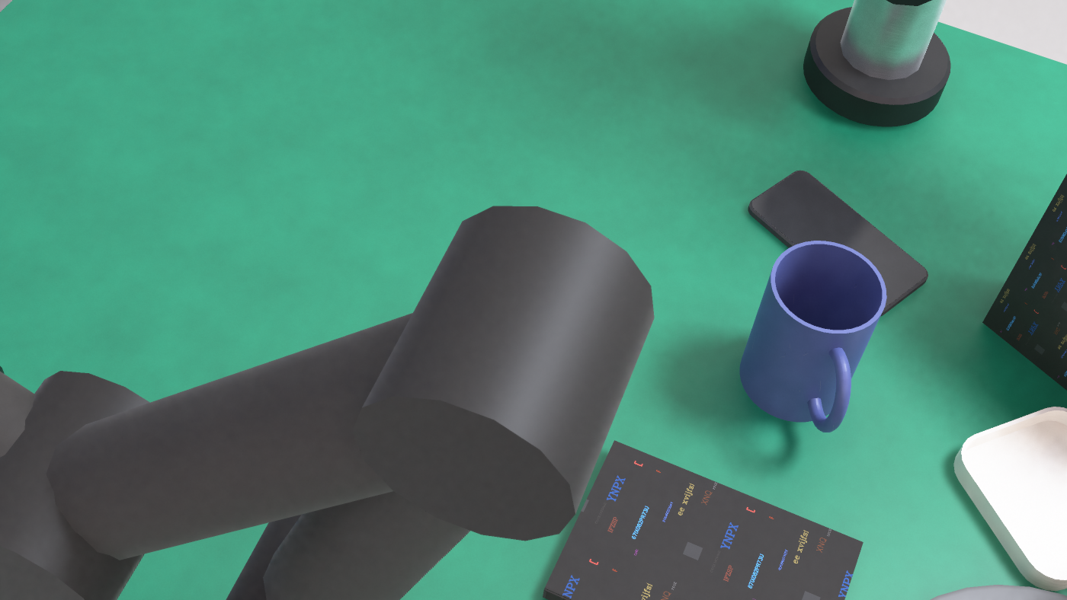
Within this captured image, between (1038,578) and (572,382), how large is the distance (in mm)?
592

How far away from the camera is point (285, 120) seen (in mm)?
1166

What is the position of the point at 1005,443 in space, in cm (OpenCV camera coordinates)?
(34.7, 10.5, 102.1)

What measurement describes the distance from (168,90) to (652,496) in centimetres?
54.4

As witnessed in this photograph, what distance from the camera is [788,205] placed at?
3.734ft

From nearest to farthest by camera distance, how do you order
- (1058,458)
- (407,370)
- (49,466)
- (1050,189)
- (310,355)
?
(407,370), (310,355), (49,466), (1058,458), (1050,189)

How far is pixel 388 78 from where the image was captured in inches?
47.40

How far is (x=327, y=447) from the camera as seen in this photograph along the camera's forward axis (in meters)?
0.538

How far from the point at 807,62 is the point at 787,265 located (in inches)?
12.17

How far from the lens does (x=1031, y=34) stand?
86.85 inches

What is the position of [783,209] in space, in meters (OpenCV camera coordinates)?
(0.204, -0.074, 1.136)

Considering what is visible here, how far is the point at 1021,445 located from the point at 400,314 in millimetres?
470

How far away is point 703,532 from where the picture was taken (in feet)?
3.116

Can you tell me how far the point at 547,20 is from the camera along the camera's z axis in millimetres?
1262

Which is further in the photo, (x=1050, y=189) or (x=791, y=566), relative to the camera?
(x=1050, y=189)

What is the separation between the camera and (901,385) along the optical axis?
1049mm

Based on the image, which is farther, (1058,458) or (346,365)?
(1058,458)
